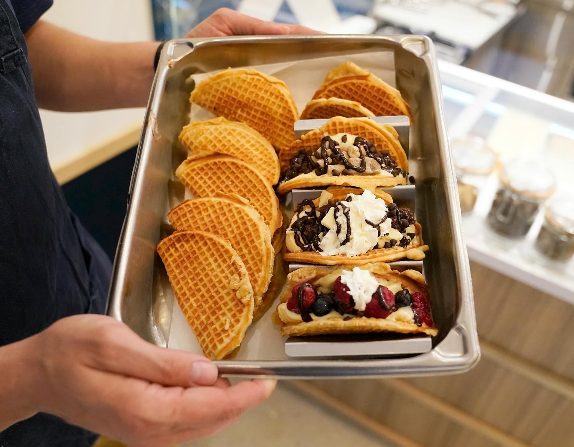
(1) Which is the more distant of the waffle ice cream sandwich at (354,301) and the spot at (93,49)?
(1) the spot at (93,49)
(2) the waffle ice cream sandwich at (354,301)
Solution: 1
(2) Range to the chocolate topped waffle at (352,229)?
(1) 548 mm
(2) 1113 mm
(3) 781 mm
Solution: 1
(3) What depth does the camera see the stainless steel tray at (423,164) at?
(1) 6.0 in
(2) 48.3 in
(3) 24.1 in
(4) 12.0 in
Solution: 3
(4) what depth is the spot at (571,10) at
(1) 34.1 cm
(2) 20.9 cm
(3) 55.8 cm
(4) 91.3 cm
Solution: 4
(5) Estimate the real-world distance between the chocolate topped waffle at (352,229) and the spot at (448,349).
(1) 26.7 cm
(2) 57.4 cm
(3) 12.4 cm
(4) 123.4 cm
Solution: 3
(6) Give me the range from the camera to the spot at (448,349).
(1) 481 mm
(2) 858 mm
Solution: 1
